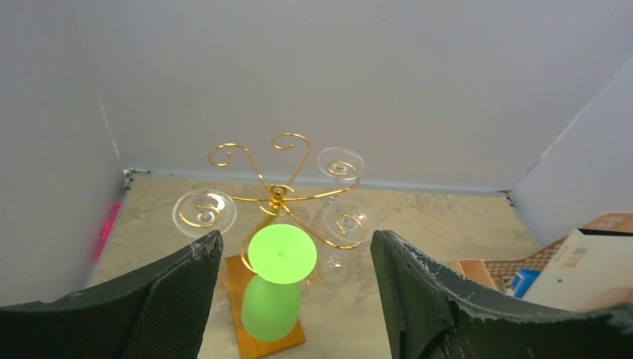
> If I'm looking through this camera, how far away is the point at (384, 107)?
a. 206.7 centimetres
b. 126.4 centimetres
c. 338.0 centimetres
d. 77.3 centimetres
d
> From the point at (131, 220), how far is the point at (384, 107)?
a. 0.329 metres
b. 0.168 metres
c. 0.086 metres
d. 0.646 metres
d
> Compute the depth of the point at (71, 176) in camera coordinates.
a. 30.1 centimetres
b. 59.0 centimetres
b
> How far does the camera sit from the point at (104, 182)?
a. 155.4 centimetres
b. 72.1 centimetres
b
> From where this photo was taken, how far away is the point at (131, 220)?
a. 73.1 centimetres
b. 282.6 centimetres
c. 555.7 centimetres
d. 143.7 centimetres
a
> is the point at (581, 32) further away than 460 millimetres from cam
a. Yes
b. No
a
